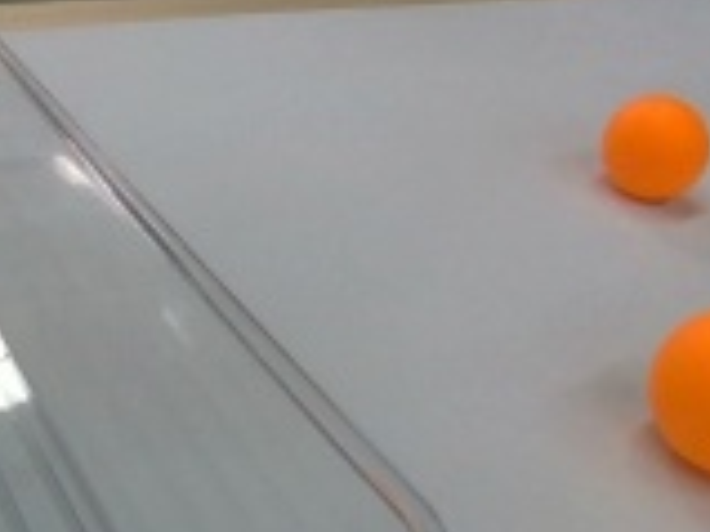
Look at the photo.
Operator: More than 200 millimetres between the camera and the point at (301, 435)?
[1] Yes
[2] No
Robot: 2
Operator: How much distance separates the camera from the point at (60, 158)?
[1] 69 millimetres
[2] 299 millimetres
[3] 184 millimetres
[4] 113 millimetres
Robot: 3
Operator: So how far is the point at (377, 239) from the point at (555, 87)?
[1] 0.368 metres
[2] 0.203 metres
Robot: 2
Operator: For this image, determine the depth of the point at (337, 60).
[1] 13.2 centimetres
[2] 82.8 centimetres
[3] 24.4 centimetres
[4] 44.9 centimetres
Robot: 4
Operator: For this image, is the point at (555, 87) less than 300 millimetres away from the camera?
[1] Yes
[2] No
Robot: 2
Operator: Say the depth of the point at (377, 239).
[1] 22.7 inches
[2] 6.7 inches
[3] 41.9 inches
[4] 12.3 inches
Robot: 4
